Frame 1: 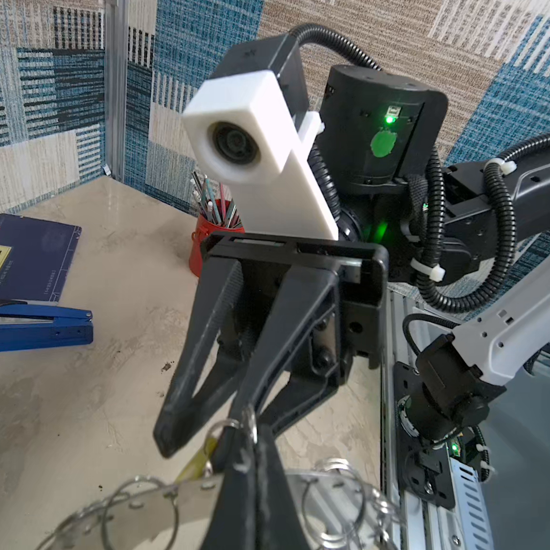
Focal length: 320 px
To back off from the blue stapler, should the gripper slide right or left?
right
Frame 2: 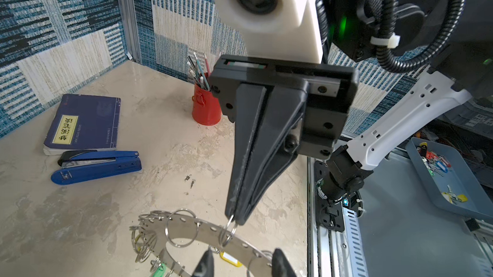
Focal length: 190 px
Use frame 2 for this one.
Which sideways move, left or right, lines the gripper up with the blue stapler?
left
